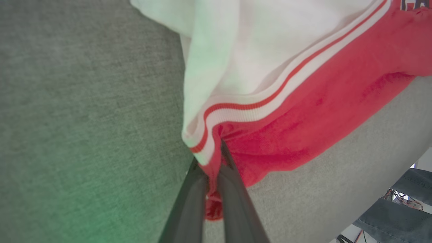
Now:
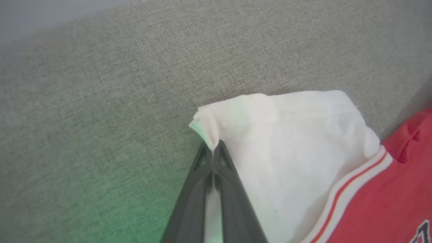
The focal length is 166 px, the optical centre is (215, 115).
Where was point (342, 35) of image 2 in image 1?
out of view
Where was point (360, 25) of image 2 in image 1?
out of view
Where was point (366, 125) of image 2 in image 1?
out of view
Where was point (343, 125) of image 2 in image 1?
out of view
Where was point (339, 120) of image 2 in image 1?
out of view
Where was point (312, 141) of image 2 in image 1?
out of view
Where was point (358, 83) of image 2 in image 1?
out of view
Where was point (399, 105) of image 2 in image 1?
out of view
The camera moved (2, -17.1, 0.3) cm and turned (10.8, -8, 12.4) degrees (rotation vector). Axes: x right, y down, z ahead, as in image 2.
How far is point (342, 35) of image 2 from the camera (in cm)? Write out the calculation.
Same point in image 1: out of view, so can't triangulate
Estimated depth ≈ 16.6 cm
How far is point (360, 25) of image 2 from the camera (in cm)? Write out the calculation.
Same point in image 1: out of view, so can't triangulate
Estimated depth ≈ 17.8 cm
